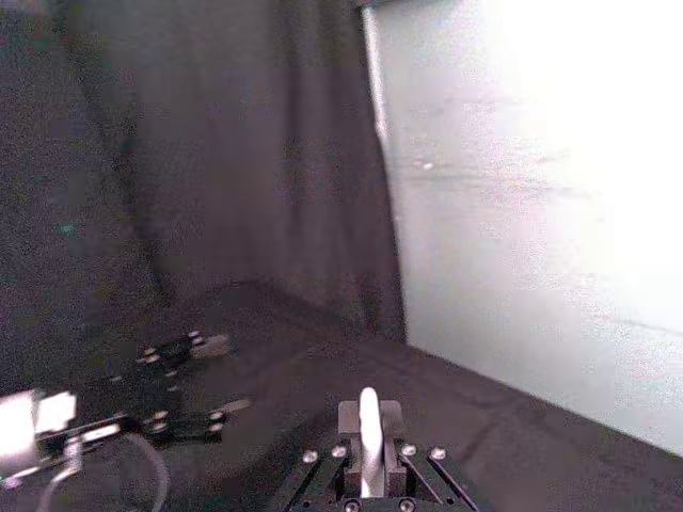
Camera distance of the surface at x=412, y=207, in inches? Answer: 33.9
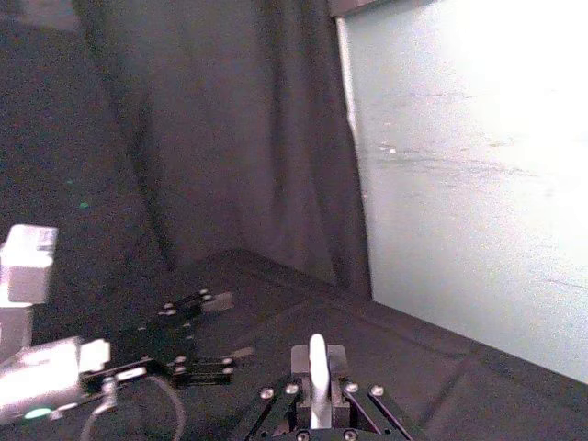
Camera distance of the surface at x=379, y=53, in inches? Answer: 29.3
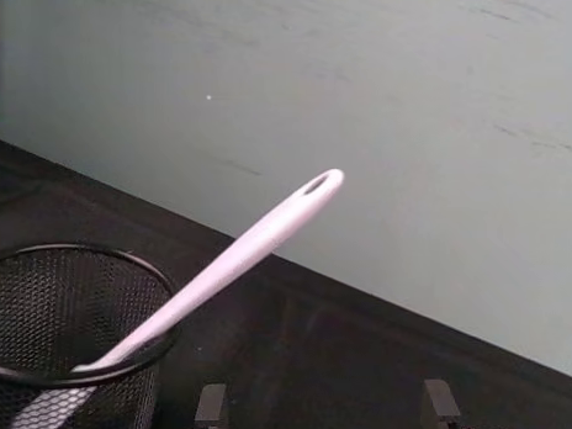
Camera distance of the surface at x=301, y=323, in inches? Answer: 15.1
